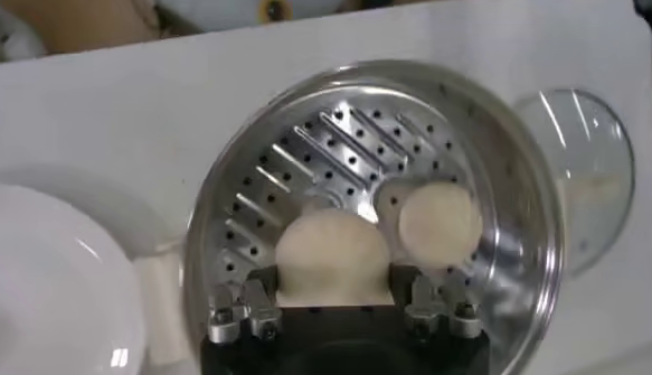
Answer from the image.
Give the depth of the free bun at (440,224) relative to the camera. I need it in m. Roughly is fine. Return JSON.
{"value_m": 0.31}
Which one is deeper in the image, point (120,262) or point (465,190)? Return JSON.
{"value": "point (120,262)"}
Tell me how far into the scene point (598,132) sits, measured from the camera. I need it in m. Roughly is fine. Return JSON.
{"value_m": 0.56}
